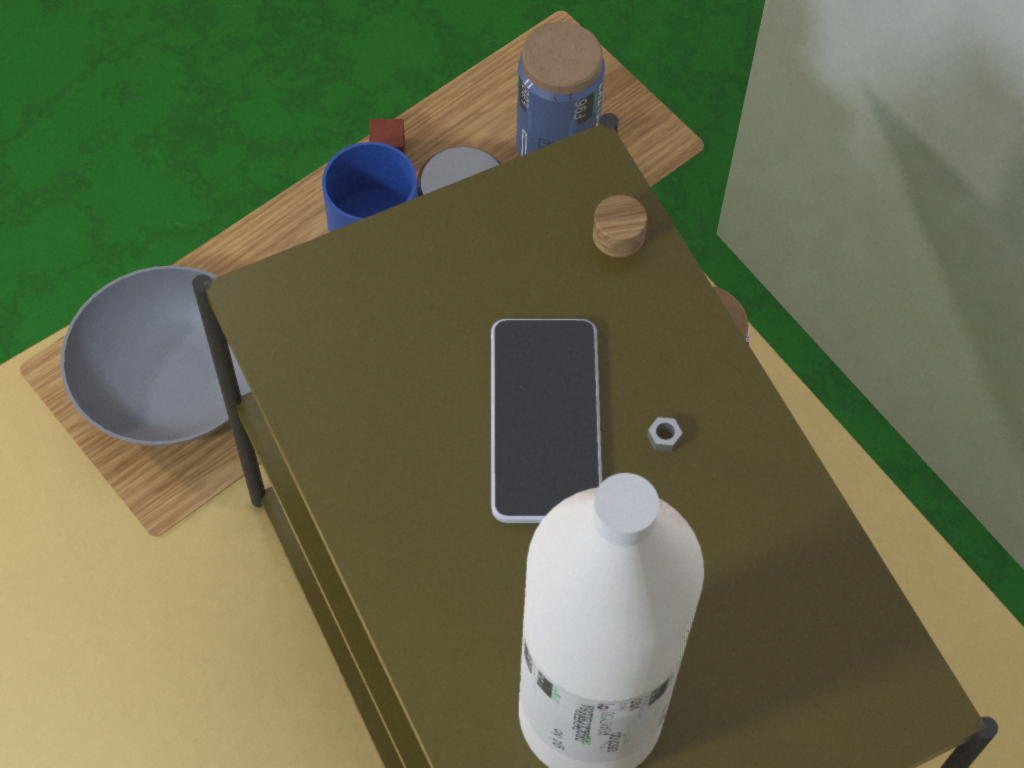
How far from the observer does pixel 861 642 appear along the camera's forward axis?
1146 mm

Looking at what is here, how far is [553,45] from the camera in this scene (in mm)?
1628

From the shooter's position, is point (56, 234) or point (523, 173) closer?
point (523, 173)

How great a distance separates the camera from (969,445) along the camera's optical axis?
220.9 cm

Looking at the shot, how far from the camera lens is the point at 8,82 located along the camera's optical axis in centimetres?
258.0

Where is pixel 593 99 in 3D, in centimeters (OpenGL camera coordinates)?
(7.3, 25.3, -164.3)

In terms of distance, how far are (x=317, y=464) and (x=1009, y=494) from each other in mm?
1229

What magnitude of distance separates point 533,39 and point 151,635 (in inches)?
24.08

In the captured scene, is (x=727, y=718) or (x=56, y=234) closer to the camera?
(x=727, y=718)

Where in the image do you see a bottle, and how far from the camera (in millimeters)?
(605, 624), 888 millimeters

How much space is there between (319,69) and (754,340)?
1133 mm

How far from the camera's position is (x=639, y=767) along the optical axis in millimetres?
1107

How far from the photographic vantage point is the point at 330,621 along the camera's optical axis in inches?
59.62

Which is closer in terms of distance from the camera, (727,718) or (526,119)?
(727,718)

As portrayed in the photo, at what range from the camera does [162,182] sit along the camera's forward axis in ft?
8.225

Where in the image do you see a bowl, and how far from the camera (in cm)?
[145, 360], 163.5 cm

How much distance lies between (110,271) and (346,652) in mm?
1083

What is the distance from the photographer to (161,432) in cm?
159.4

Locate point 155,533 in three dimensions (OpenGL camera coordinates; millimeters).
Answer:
(-302, -127, -1563)
